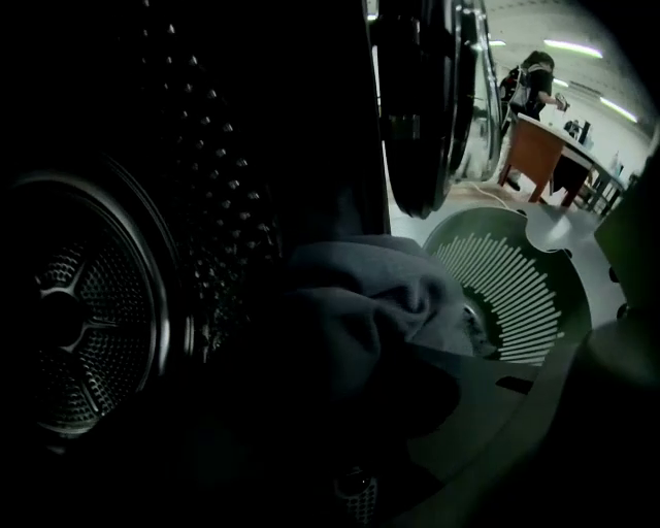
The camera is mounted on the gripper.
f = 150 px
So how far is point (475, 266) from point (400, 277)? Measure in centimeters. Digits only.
36.5
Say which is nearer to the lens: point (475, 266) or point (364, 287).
point (364, 287)
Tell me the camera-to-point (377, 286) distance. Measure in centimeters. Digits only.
9.4
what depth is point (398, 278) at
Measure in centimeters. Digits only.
9.6
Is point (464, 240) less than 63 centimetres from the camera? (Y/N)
Y.
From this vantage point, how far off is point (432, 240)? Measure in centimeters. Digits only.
20.1
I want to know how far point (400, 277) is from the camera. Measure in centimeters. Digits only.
9.6
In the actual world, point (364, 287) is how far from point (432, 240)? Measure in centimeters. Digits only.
16.9
